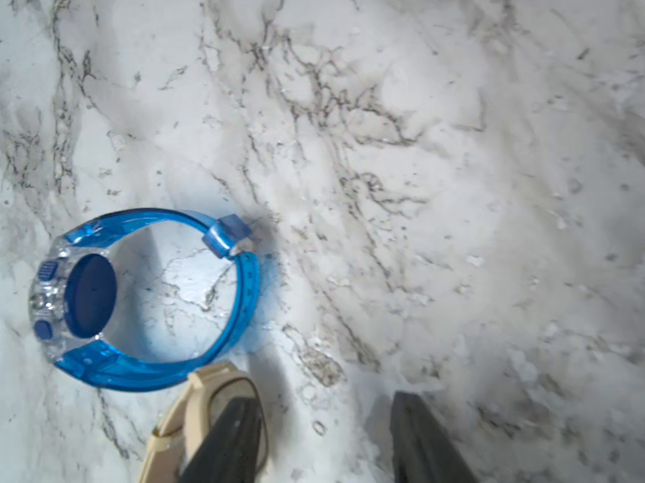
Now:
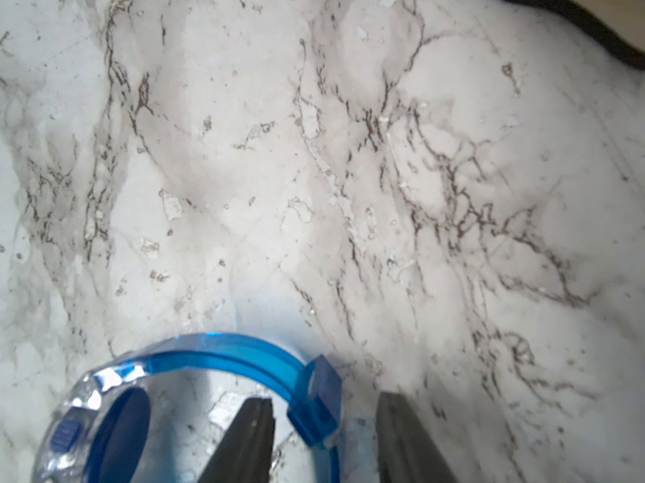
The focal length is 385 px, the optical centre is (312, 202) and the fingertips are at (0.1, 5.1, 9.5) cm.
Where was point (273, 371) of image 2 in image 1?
[195, 218]
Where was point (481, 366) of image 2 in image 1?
[347, 199]
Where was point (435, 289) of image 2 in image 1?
[312, 155]
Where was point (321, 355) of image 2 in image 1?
[234, 214]
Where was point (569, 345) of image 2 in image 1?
[405, 171]
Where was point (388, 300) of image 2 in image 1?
[280, 170]
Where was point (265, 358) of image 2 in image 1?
[190, 214]
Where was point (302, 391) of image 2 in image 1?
[214, 223]
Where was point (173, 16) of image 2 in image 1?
[103, 5]
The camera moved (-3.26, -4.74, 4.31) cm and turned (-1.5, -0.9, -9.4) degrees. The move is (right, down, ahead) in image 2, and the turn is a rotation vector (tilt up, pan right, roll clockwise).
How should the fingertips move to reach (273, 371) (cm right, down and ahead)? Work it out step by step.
Match in image 1: (195, 218)
Lens distortion: small
Corrected for the turn = (195, 218) rotated by (1.5, 0.9, 9.4) degrees = (201, 189)
Parallax in y = 189 − 371 = -182 px
Pixels from centre = 189 − 202 = -13 px
Depth = (focal length × move down − pixels from centre × move ahead) / parallax = (385 × (-4.74) − (-13) × 4.31) / (-182) = (-1824.9 − (-56.03)) / (-182) = -1768.87 / (-182) = 9.7 cm
Right of the camera ≈ -1.0 cm
Down from the camera ≈ 4.0 cm
From the fingertips = (right, down, depth) − fingertips = (-1.0, 4.0, 9.7) − (0.1, 5.1, 9.5) = (-1.1, -1.1, 0.2) cm
Between the fingers? maybe
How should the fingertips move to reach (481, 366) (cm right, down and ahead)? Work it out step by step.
Match in image 1: (347, 199)
Lens distortion: small
Corrected for the turn = (347, 199) rotated by (1.5, 0.9, 9.4) degrees = (354, 195)
Parallax in y = 195 − 366 = -171 px
Pixels from centre = 195 − 202 = -7 px
Depth = (focal length × move down − pixels from centre × move ahead) / parallax = (385 × (-4.74) − (-7) × 4.31) / (-171) = (-1824.9 − (-30.17)) / (-171) = -1794.73 / (-171) = 10.5 cm
Right of the camera ≈ 4.6 cm
Down from the camera ≈ 4.2 cm
From the fingertips = (right, down, depth) − fingertips = (4.6, 4.2, 10.5) − (0.1, 5.1, 9.5) = (4.5, -0.9, 1.0) cm
Between the fingers? maybe
